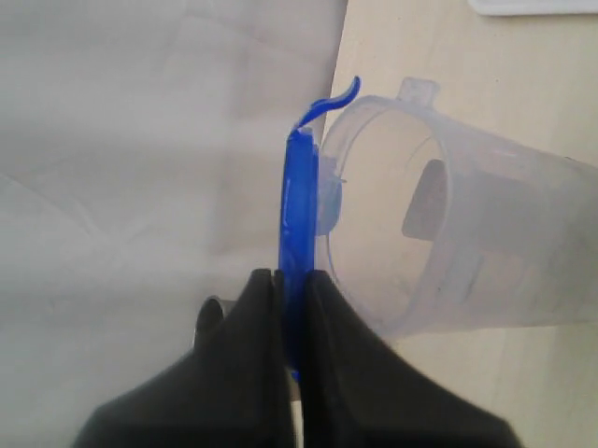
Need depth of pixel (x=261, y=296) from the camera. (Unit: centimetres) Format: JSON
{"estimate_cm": 10}

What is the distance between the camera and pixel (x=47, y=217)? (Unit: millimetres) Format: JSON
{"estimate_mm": 449}

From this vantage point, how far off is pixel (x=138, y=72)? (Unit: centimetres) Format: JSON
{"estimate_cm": 46}

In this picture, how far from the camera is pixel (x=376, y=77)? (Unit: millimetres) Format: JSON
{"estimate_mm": 461}

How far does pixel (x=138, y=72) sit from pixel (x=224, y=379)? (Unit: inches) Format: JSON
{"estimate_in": 18}

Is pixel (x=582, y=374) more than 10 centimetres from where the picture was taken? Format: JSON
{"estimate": true}

